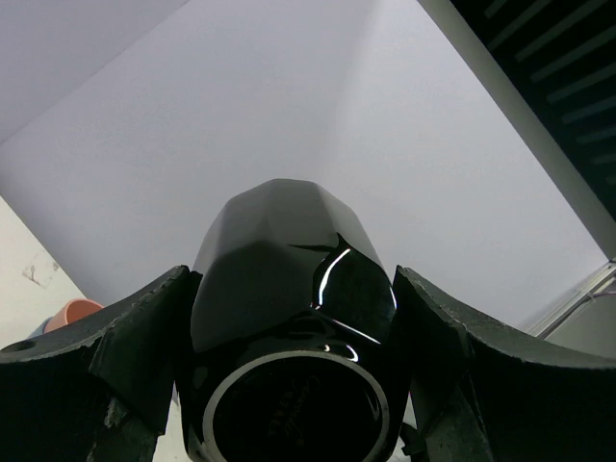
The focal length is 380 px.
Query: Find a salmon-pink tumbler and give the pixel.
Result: (69, 313)
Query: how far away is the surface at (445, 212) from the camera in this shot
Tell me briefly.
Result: Roughly 827 mm from the viewpoint.
